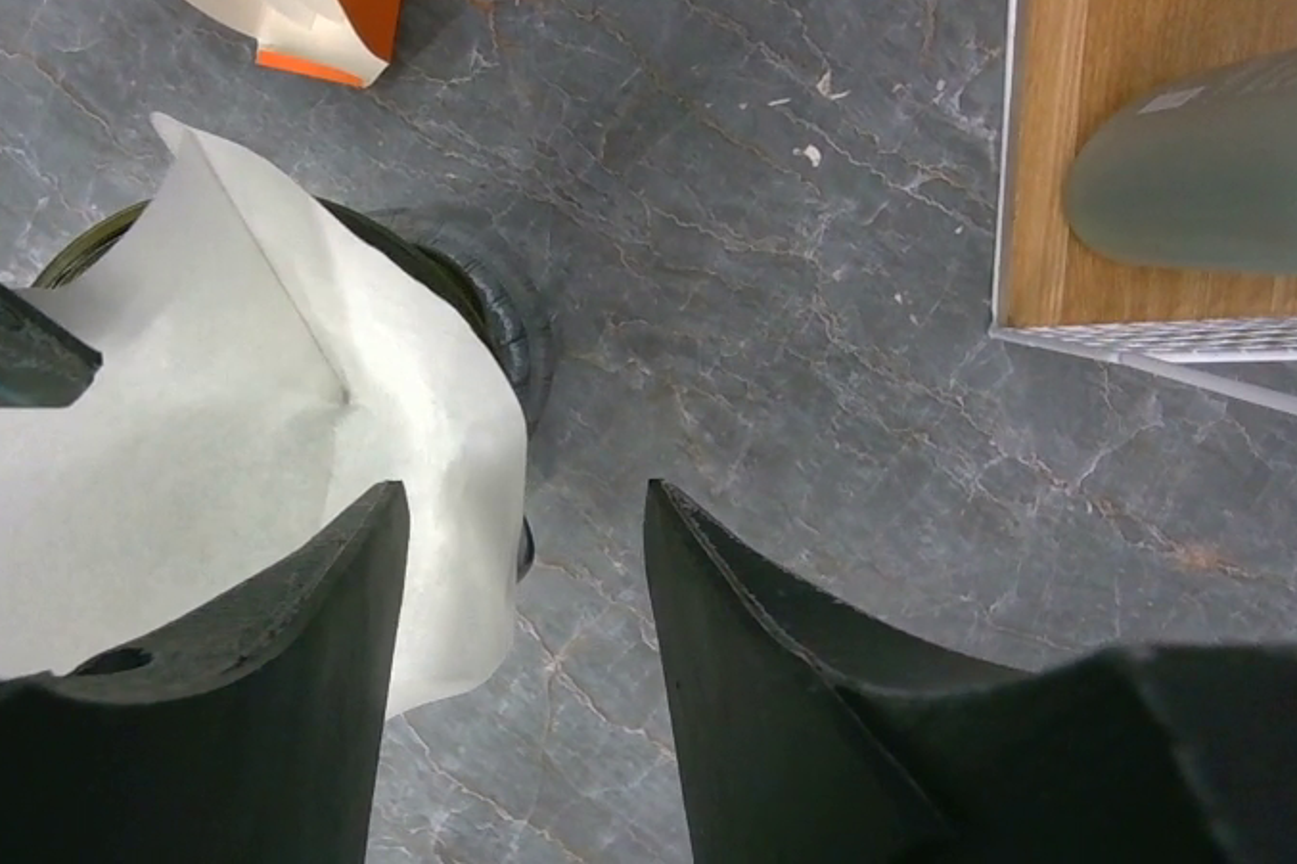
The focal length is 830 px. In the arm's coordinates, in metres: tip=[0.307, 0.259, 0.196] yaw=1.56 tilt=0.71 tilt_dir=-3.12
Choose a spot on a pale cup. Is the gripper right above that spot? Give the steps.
Pale cup: pixel (1221, 156)
Where the gripper would land: (523, 503)
Error right in the picture ≈ 0.188 m
Error up in the picture ≈ 0.071 m
Picture right, in the arm's axes = (cos(yaw), sin(yaw)) = (cos(1.56), sin(1.56)) = (0.011, 1.000)
Picture up, in the arm's axes = (-sin(yaw), cos(yaw)) = (-1.000, 0.011)
Move = error right * picture right + error up * picture up = 0.188 * (0.011, 1.000) + 0.071 * (-1.000, 0.011) = (-0.069, 0.189) m
Goal = tip + move = (0.307, 0.259) + (-0.069, 0.189) = (0.238, 0.448) m
Distance to move = sqrt((-0.069)^2 + 0.189^2) = 0.201 m
Lined up (within 0.02 m)? 0.201 >= 0.02, so no
